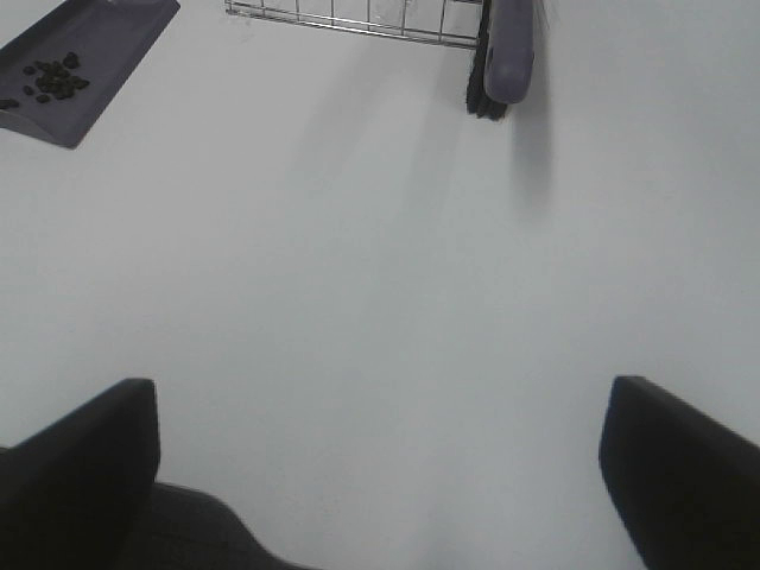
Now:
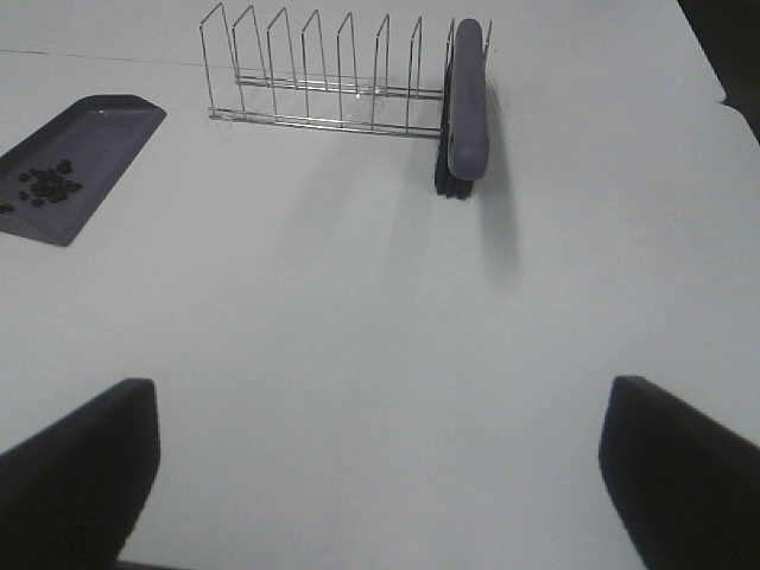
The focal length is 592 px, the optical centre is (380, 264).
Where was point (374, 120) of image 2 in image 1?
[405, 24]
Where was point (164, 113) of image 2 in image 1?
[177, 5]
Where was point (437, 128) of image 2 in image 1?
[474, 37]
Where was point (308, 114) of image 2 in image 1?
[332, 13]
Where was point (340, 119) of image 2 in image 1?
[367, 20]
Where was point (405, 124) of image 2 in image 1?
[439, 30]
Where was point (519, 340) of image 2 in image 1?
[543, 279]
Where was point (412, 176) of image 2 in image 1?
[442, 91]
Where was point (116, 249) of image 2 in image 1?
[124, 156]
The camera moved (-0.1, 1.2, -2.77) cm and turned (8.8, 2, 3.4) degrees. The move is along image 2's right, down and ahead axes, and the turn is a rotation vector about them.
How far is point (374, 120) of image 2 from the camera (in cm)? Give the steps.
In image 1: (405, 24)
Lens distortion: small
Without the rotation = (405, 24) rotated by (-8.8, -2, -3.4) degrees = (373, 124)
Shift in y = 124 - 120 = 4 px, too small to triangulate
Estimated depth ~ 67.1 cm
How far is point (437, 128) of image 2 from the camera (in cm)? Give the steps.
In image 1: (474, 37)
Lens distortion: small
Without the rotation = (474, 37) rotated by (-8.8, -2, -3.4) degrees = (439, 133)
Shift in y = 133 - 128 = 5 px, too small to triangulate
Estimated depth ~ 65.2 cm
